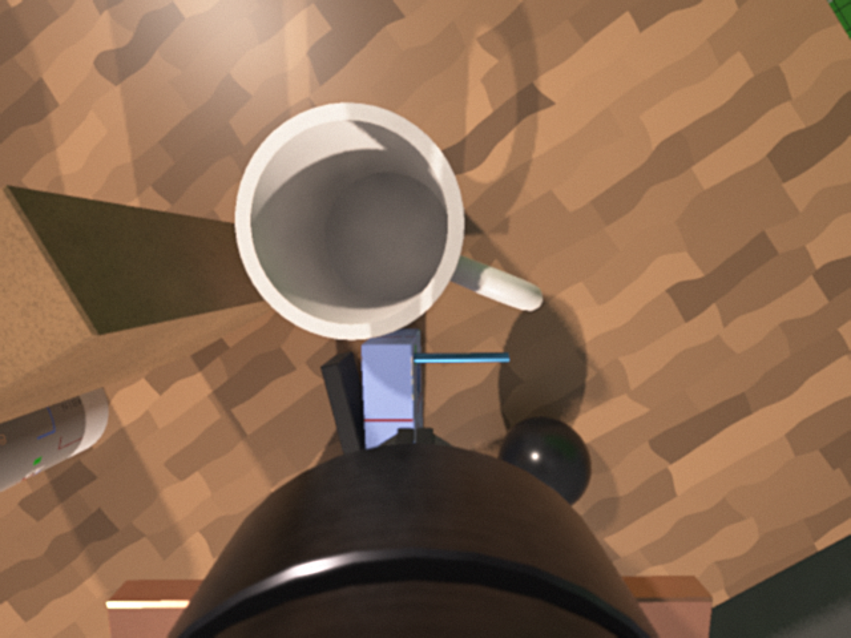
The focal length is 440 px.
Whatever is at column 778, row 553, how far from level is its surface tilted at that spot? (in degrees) 0 deg
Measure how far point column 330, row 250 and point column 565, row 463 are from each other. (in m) 0.147 metres
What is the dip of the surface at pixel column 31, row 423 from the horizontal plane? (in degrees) 90 deg
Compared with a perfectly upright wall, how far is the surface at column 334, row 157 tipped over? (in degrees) 0 deg
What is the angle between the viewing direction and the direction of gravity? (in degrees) 9 deg
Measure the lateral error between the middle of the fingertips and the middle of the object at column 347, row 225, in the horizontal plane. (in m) 0.075 metres
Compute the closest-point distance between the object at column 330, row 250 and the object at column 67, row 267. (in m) 0.017 metres
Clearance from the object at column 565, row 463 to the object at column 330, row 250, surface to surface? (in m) 0.057 metres
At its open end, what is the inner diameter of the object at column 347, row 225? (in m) 0.063 metres
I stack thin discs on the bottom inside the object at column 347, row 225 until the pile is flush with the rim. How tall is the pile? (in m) 0.079 metres
